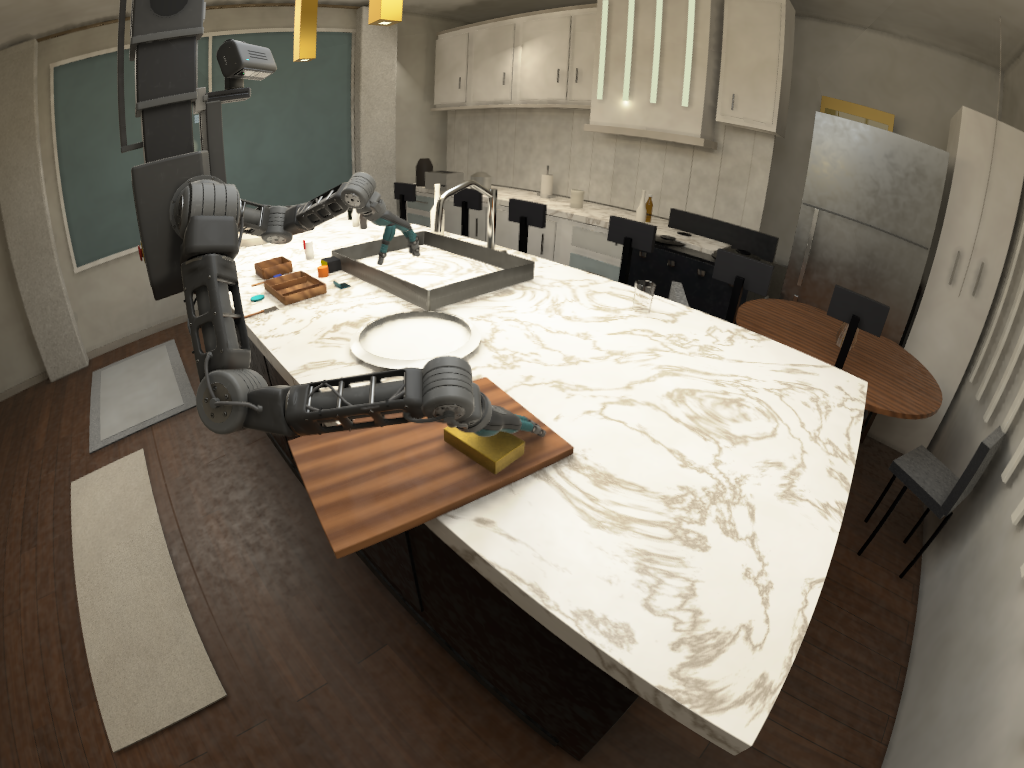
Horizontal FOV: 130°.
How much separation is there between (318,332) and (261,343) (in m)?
0.18

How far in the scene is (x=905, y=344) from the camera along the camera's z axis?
2110 millimetres

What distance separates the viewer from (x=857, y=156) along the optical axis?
182.6cm

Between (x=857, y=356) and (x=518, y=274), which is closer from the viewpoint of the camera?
(x=518, y=274)

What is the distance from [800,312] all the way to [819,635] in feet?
5.80

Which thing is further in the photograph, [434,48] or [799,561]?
[434,48]

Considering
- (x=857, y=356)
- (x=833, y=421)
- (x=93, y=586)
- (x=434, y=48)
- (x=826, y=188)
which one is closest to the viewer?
(x=833, y=421)

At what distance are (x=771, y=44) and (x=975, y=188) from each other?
159.6cm

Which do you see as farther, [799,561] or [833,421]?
[833,421]

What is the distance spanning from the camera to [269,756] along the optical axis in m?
0.91

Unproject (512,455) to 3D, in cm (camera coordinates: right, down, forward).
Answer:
(0.1, 12.3, 77.1)

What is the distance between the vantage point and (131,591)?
50.19 inches

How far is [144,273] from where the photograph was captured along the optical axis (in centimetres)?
308.1

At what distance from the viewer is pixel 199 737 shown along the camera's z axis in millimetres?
893

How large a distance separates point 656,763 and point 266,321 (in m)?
1.87

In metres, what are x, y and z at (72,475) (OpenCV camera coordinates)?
(-2.626, 0.547, 1.741)

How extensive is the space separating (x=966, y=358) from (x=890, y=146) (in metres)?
1.38

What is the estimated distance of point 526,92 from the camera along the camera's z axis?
11.612 ft

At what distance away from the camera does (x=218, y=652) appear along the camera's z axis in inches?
46.68

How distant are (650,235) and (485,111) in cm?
318.5

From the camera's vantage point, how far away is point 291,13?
2915 millimetres

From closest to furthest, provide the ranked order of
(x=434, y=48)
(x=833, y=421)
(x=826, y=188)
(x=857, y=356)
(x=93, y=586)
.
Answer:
(x=833, y=421) → (x=93, y=586) → (x=857, y=356) → (x=826, y=188) → (x=434, y=48)

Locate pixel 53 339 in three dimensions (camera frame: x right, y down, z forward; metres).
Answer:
(-3.947, -0.383, 2.430)
